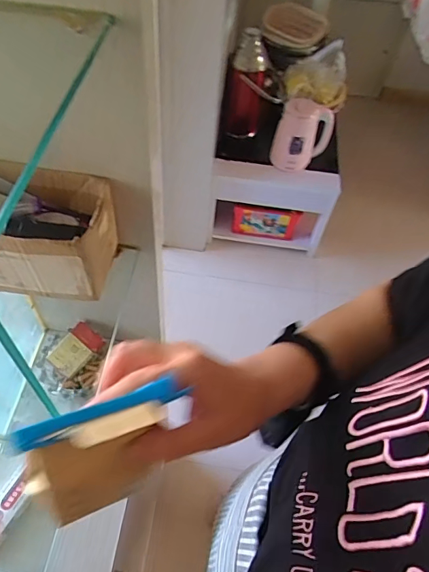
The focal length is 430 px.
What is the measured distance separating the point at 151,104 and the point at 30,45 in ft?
0.380

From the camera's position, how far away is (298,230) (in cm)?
173.7

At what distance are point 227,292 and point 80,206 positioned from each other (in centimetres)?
127.4

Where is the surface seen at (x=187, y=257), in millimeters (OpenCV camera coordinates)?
(-109, -110, 1693)

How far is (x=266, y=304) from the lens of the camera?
71.03 inches

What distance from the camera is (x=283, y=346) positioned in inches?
15.48

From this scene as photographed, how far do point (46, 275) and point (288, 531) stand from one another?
0.352 m

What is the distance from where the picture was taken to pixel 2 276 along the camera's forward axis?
0.481m

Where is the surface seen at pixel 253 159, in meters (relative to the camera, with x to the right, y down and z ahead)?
(0.144, -0.466, 1.625)

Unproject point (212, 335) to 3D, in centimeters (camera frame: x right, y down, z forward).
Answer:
(-1.0, 21.9, 188.3)

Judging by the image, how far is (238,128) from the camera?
157.2cm

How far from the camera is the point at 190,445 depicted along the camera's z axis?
28.4cm

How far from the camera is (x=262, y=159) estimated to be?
1657 millimetres

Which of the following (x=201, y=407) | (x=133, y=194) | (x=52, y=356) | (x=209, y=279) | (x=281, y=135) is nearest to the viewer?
(x=201, y=407)

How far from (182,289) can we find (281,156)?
0.627m

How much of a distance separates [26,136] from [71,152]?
5.1cm

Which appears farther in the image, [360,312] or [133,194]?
[133,194]

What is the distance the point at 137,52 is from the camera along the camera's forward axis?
38.0 cm

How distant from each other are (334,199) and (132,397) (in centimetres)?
148.8

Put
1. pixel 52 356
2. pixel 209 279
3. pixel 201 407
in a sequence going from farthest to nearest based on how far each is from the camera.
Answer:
pixel 209 279, pixel 52 356, pixel 201 407

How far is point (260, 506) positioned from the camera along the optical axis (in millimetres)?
411

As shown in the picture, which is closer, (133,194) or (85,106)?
(85,106)

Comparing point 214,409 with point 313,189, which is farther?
point 313,189
